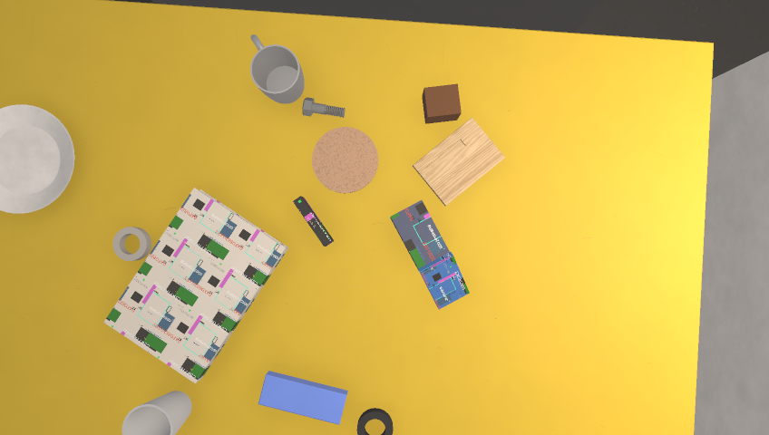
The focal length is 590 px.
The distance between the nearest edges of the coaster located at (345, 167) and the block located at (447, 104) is 8.6 centimetres.
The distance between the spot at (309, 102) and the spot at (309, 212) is 17.0 centimetres.
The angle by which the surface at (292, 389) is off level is 0 degrees.
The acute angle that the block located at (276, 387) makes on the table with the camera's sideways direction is 14 degrees.
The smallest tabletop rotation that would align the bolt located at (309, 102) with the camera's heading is 80 degrees.
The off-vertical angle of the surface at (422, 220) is 90 degrees.
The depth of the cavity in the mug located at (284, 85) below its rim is 8.1 centimetres.
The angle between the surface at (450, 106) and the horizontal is 0 degrees.
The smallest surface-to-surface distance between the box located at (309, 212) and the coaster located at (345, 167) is 3.5 centimetres.
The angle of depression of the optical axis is 88 degrees.
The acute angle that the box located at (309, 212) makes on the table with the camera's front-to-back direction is 34 degrees.
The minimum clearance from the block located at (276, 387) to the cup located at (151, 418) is 10.5 centimetres.
